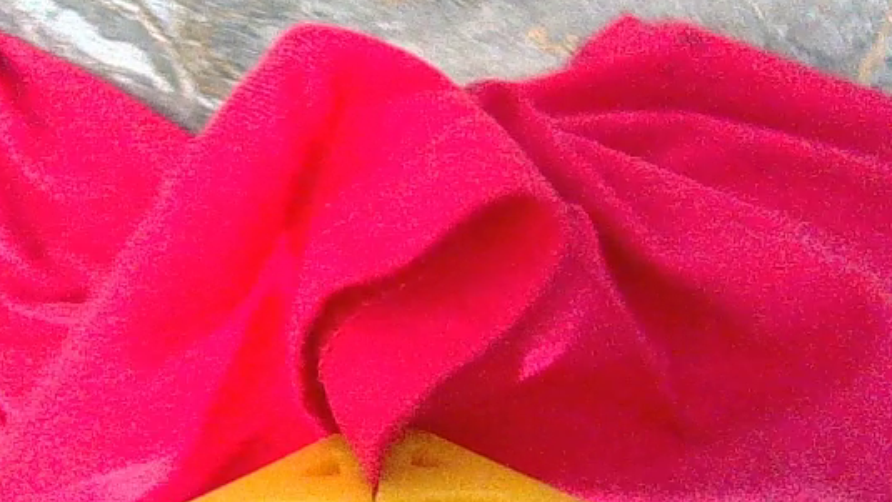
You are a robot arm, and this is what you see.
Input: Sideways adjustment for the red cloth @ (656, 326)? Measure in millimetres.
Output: Right: 62mm
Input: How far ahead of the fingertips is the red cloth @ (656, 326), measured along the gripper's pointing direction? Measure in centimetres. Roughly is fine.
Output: 5cm
